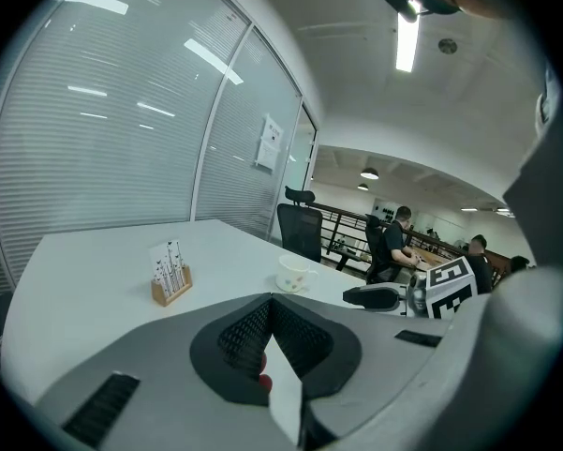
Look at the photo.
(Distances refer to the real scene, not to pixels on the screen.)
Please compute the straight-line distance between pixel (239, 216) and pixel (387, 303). Somewhere around 122.5 centimetres.
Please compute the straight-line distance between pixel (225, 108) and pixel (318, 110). Somewhere around 203.6 centimetres.
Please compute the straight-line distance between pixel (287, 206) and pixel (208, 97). Somewhere around 103.2 centimetres.
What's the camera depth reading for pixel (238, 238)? Around 74.7 centimetres.
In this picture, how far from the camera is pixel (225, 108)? 74.7 centimetres.
